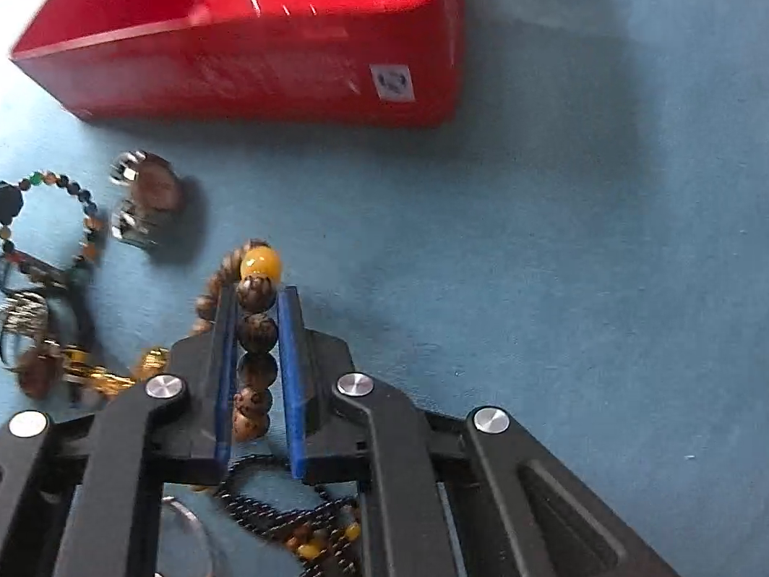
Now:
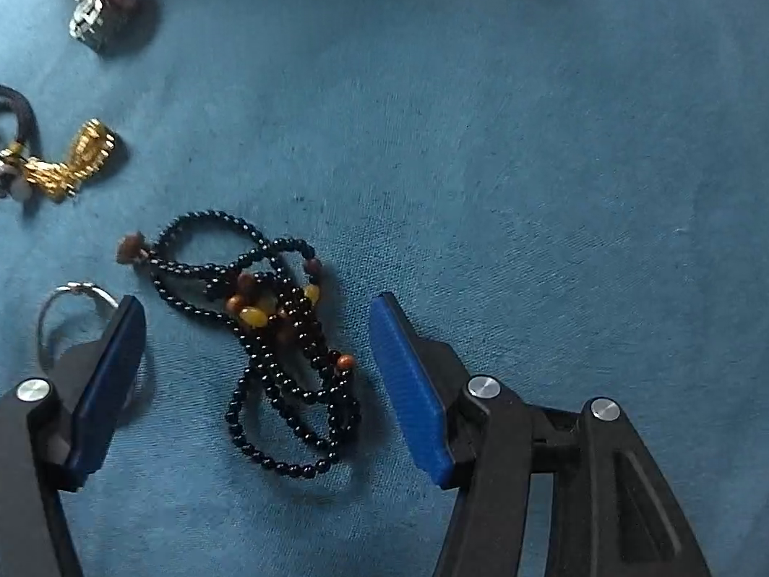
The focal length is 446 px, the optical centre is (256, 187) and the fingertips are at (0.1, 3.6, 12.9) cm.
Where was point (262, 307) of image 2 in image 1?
[315, 543]
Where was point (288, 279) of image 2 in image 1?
[336, 524]
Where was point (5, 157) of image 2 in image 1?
[70, 363]
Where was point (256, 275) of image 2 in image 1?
[311, 524]
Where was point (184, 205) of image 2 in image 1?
[248, 445]
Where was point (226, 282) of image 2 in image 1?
[285, 523]
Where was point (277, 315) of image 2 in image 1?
[326, 549]
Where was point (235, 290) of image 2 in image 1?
[293, 532]
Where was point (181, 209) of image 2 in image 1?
[245, 448]
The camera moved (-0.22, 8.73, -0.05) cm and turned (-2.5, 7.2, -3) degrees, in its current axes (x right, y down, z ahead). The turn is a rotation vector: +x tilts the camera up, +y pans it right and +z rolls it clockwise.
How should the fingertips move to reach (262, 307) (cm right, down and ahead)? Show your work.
Match in image 1: (315, 543)
Lens distortion: too large to triangulate
Depth by eye ≈ 12.5 cm
Right of the camera = (x - centre x) · depth / focal length = (262 - 256) · 12.5 / 446 = 0.2 cm
Down from the camera = (y - centre y) · depth / focal length = (307 - 187) · 12.5 / 446 = 3.4 cm
Offset = (right, down, depth) - fingertips = (0.2, 3.4, 12.5) - (0.1, 3.6, 12.9) = (0.1, -0.2, -0.4) cm
Between the fingers? yes
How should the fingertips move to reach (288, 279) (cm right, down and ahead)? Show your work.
Match in image 1: (336, 524)
Lens distortion: too large to triangulate
Depth by eye ≈ 12.7 cm
Right of the camera = (x - centre x) · depth / focal length = (288 - 256) · 12.7 / 446 = 0.9 cm
Down from the camera = (y - centre y) · depth / focal length = (279 - 187) · 12.7 / 446 = 2.6 cm
Offset = (right, down, depth) - fingertips = (0.9, 2.6, 12.7) - (0.1, 3.6, 12.9) = (0.8, -1.0, -0.2) cm
Between the fingers? maybe
